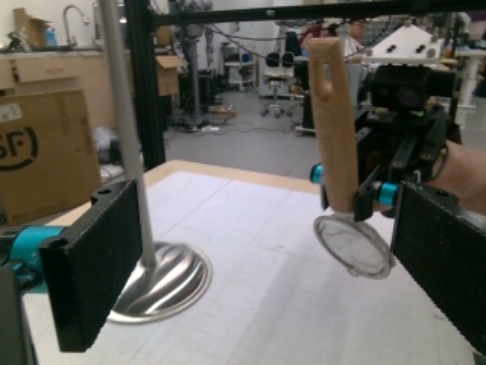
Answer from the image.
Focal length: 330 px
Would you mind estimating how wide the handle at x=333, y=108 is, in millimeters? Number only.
21
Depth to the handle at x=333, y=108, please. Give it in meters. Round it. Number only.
0.19
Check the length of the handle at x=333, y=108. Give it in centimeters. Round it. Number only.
11
